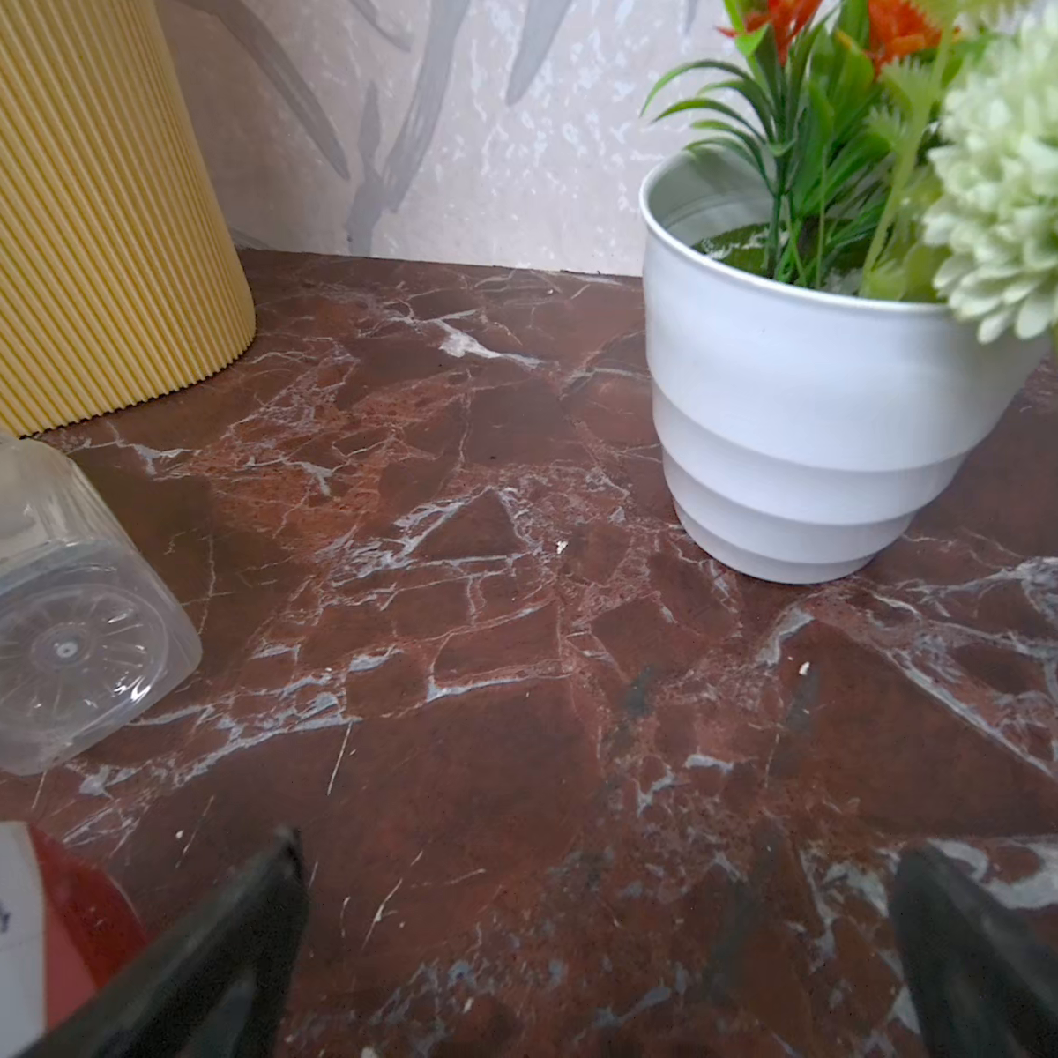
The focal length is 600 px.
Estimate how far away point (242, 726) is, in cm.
19.5
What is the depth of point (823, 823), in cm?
17.2
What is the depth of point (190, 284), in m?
0.309
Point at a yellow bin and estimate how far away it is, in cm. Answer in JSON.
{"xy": [3, 273], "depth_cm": 25.8}
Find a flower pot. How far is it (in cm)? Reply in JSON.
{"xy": [826, 402], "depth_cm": 15.5}
